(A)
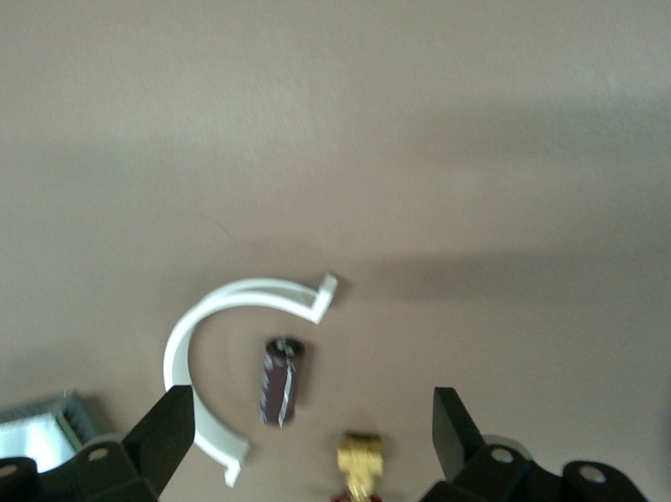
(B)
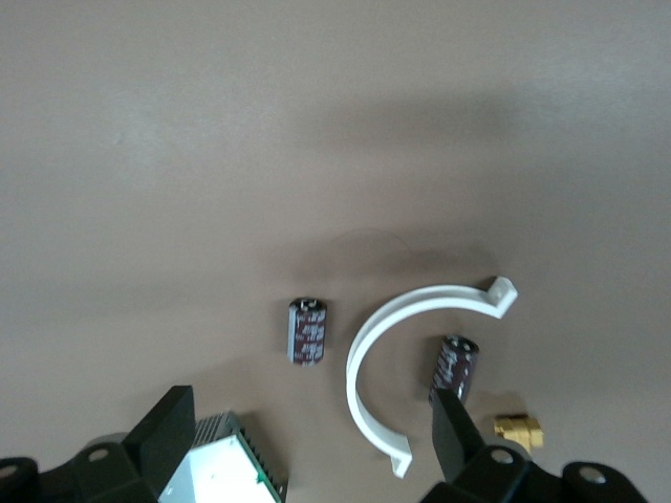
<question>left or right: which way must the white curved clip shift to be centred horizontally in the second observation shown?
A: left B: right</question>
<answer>A: left</answer>
